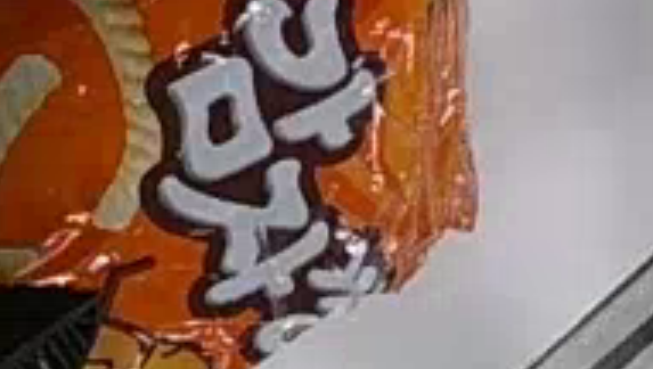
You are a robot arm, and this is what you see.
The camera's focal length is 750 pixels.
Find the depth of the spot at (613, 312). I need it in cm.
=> About 317.6 centimetres.
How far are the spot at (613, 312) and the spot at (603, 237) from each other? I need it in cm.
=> About 288.2 centimetres.
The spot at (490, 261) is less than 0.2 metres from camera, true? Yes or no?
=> No.
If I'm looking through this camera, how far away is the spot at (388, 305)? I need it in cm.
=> About 42.6 centimetres.
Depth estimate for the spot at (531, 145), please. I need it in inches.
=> About 15.7 inches.
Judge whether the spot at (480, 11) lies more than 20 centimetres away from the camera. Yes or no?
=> Yes.
